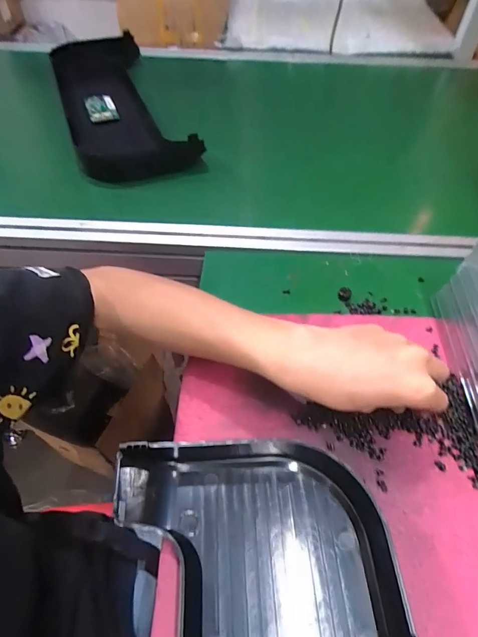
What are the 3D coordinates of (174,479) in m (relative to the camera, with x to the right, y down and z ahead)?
(-0.052, 0.128, 0.306)

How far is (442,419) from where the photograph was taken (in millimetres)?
342

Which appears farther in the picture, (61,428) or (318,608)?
(61,428)

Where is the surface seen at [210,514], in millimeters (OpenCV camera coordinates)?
(-22, 151, 295)

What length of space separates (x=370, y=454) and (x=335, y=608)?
4.49 inches

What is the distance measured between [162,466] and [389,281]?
0.32 metres

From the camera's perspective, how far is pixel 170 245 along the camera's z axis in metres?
0.50

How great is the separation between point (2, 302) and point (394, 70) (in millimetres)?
997

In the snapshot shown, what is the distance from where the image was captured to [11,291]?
0.972 ft

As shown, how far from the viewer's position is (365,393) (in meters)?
0.27

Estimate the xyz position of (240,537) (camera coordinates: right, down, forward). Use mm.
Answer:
(1, 165, 288)

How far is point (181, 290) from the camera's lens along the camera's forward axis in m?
0.34

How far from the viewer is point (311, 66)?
2.809 feet

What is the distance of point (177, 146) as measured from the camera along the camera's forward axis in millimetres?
600

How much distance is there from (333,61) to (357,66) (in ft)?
0.19

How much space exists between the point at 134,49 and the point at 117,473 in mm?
905

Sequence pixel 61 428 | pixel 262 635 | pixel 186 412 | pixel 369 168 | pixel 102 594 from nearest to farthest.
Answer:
pixel 262 635 → pixel 186 412 → pixel 102 594 → pixel 61 428 → pixel 369 168

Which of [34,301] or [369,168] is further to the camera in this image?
[369,168]

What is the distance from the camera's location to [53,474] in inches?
39.93

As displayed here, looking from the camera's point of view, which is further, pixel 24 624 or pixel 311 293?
pixel 311 293

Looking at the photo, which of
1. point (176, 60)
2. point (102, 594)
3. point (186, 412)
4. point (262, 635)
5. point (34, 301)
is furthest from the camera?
point (176, 60)

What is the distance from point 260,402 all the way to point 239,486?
2.98 inches

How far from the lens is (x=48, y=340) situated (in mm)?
310
